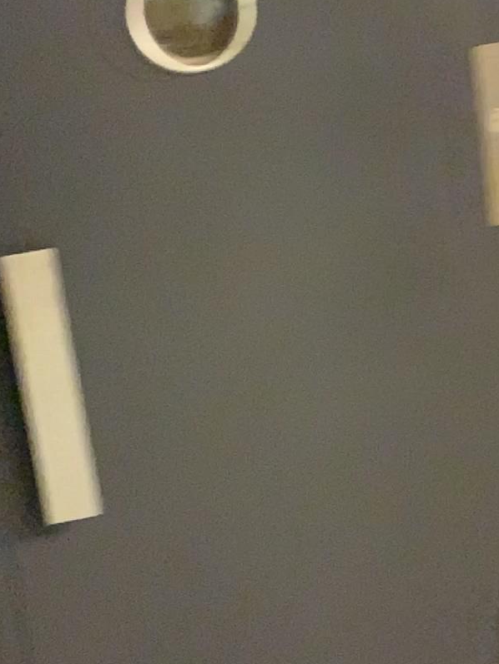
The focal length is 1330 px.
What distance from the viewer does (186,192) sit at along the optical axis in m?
2.13

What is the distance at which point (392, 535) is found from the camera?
2316 mm

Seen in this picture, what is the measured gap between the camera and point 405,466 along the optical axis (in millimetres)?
2293

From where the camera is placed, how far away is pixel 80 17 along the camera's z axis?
2.04 meters

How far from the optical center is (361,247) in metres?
2.20

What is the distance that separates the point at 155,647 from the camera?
229 cm

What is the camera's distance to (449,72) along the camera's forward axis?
2.16 metres

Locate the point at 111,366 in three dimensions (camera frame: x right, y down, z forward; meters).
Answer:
(-0.23, 0.06, 2.18)

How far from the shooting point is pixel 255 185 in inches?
84.5

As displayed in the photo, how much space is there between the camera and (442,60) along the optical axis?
2151 millimetres
